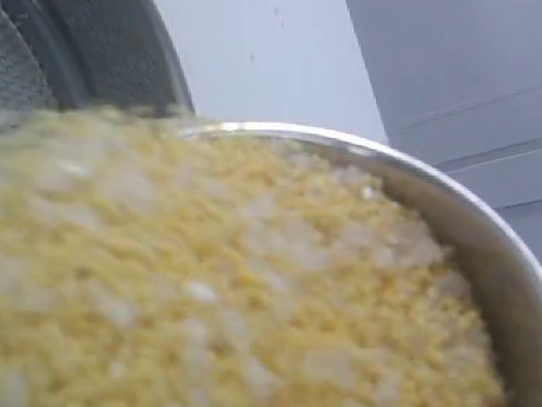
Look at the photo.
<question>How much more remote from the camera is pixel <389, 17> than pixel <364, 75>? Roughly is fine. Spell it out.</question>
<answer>Fifty-two centimetres</answer>
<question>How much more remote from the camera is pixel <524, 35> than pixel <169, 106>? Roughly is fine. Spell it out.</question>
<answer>Sixty centimetres</answer>
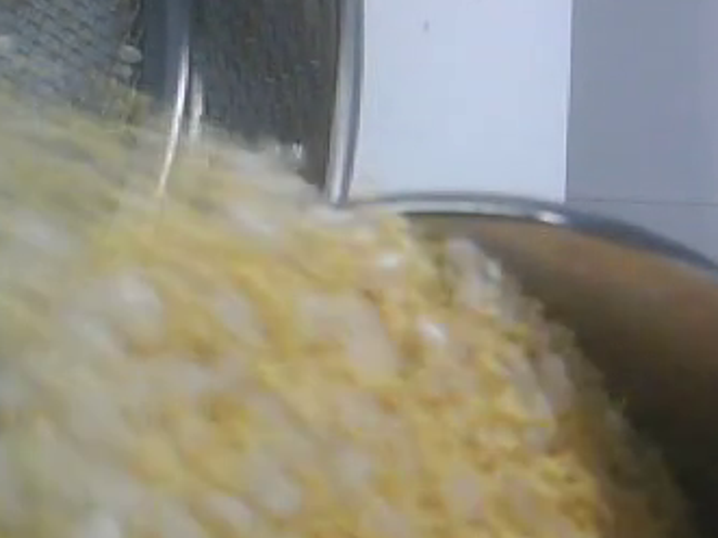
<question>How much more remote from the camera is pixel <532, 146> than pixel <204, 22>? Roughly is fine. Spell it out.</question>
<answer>Sixteen centimetres</answer>
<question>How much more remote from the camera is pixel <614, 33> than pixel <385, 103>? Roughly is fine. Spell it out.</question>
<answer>Sixty-one centimetres</answer>
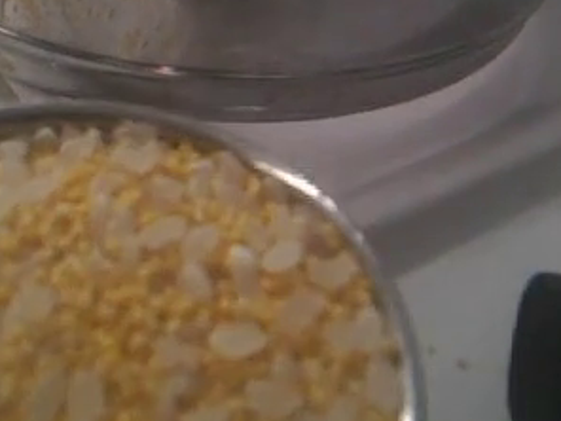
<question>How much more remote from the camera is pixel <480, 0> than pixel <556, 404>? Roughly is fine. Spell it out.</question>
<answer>Thirteen centimetres</answer>
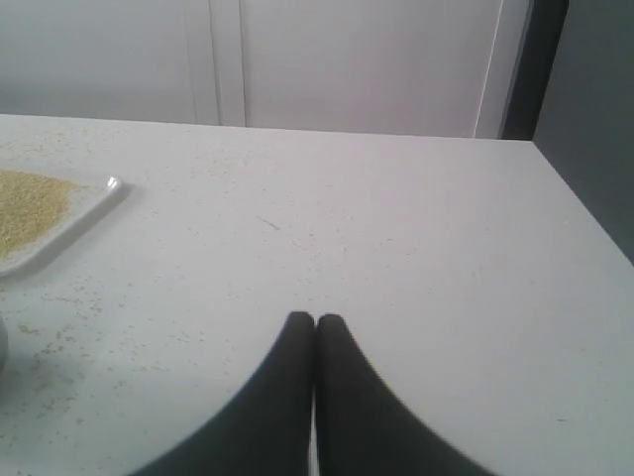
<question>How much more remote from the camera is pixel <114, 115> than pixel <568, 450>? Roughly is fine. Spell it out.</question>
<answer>One hundred centimetres</answer>
